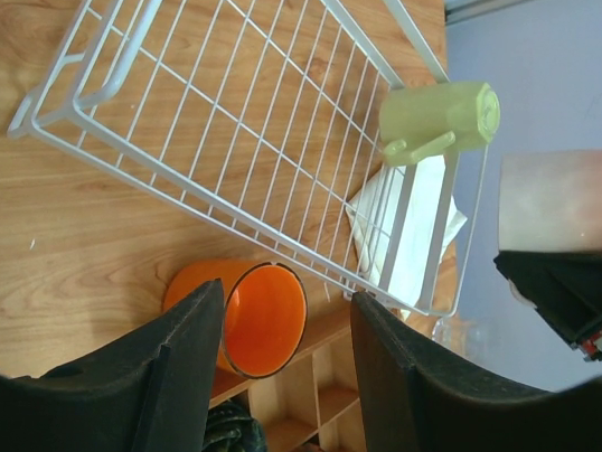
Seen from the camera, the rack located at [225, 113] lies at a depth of 39.1 centimeters.
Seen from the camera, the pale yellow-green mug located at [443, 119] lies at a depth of 46.1 centimeters.
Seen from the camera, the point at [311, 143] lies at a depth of 49.4 centimeters.
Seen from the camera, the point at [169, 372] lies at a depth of 8.1 centimeters.
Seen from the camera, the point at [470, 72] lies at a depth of 80.1 centimeters.
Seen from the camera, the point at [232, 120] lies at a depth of 40.8 centimeters.
